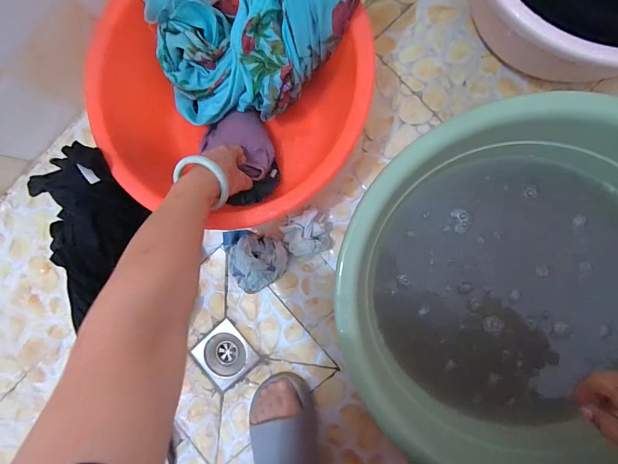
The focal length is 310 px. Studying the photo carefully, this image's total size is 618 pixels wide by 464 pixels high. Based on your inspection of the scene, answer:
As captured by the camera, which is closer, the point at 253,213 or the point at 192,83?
the point at 253,213

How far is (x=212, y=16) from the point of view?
18.25 inches

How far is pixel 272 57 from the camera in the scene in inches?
16.55

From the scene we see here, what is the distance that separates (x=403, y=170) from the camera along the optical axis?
36.3 centimetres

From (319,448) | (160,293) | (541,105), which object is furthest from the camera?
(319,448)

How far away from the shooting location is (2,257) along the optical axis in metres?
0.608

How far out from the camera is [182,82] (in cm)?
48.3

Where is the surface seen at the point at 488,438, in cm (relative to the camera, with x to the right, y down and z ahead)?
(23.3, 26.9, 40.9)

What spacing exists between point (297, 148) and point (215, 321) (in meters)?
0.340

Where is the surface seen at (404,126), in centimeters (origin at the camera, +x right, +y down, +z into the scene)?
(15.8, -17.3, 51.7)

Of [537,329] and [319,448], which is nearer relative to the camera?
[537,329]

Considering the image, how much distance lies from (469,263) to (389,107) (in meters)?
0.281

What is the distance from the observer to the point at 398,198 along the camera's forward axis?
407 mm

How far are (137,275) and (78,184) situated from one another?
25.4 centimetres

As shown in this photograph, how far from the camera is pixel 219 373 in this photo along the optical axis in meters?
0.569

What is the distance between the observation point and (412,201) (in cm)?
43.0

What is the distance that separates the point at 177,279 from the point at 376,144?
385mm

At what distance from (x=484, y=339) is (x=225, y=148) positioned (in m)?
0.446

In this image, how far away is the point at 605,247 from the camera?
40.5 centimetres

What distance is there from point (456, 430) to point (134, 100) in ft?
2.141

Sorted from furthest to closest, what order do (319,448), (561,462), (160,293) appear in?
(319,448) > (561,462) > (160,293)

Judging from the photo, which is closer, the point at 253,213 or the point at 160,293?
the point at 160,293

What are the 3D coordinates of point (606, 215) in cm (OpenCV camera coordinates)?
(37.7, -2.1, 39.8)
